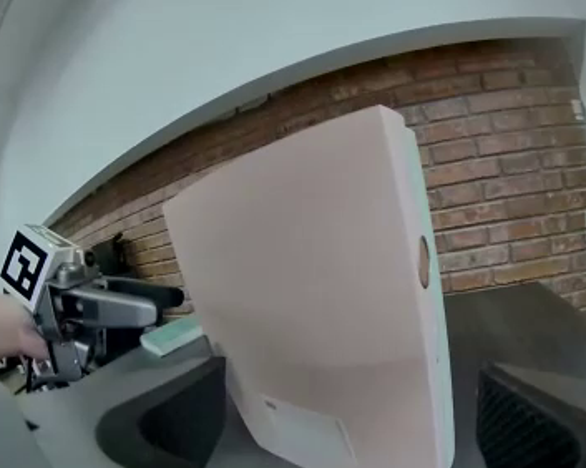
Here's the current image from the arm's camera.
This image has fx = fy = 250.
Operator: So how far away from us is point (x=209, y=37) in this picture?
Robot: approx. 67.4 cm
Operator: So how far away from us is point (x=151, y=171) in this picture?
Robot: approx. 102.3 cm
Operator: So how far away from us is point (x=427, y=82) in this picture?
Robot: approx. 54.6 cm
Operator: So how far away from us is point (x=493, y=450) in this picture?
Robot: approx. 4.6 cm
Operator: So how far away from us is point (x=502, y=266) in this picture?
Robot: approx. 50.7 cm
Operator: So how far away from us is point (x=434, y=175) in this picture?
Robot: approx. 57.0 cm
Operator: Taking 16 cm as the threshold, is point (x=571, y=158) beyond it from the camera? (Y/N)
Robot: Y
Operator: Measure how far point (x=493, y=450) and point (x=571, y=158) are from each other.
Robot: approx. 78.5 cm
